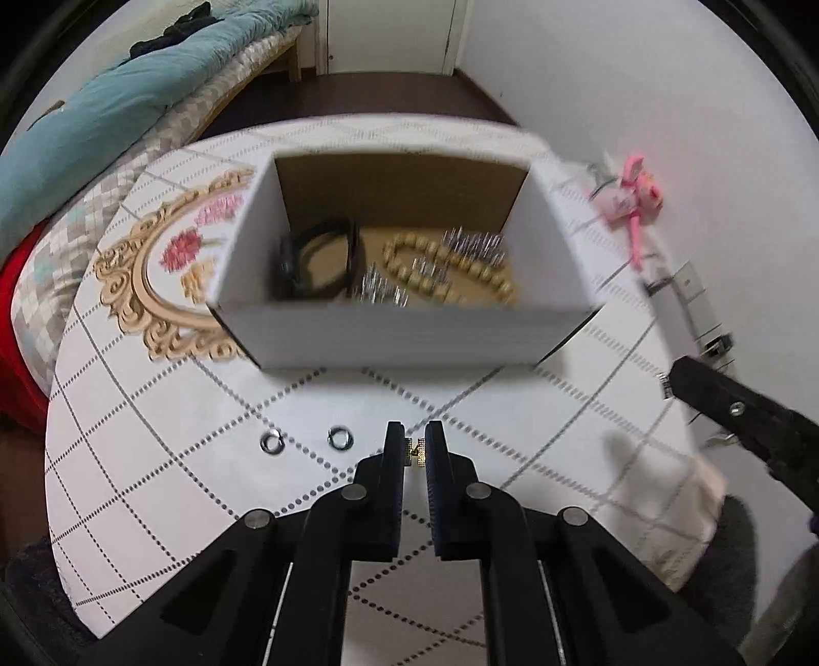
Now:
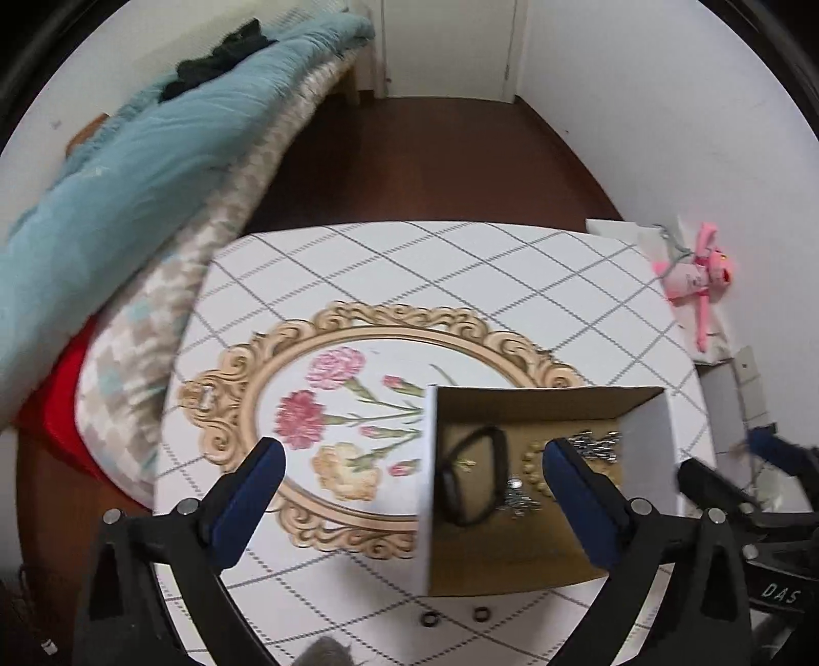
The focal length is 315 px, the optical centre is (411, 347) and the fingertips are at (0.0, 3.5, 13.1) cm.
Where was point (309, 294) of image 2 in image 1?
[213, 170]
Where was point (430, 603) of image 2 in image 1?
[274, 417]
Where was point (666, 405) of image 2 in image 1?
[538, 185]
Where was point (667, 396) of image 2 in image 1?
[538, 177]
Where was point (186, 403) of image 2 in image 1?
[97, 267]
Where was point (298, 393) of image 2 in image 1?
[184, 231]
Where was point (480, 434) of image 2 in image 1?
[335, 229]
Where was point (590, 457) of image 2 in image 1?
[467, 259]
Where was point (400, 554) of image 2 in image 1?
[242, 352]
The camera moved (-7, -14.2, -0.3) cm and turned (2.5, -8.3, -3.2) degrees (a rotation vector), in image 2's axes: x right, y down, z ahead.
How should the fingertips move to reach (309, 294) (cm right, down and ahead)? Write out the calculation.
Same point in image 1: (213, 170)
Lens distortion: too large to triangulate
Depth by eye ≈ 29.2 cm
Right of the camera ≈ -9.9 cm
Down from the camera ≈ -5.1 cm
Offset = (right, down, depth) - fingertips = (-9.9, -5.1, 29.2) - (0.0, 3.5, 13.1) = (-9.9, -8.6, 16.1) cm
Would the fingertips close on that exact spot? no
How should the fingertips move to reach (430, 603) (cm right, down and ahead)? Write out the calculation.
Same point in image 1: (274, 417)
Lens distortion: too large to triangulate
Depth by eye ≈ 17.1 cm
Right of the camera ≈ 1.4 cm
Down from the camera ≈ 18.5 cm
Offset = (right, down, depth) - fingertips = (1.4, 18.5, 17.1) - (0.0, 3.5, 13.1) = (1.4, 15.0, 4.0) cm
Would the fingertips close on that exact spot? no
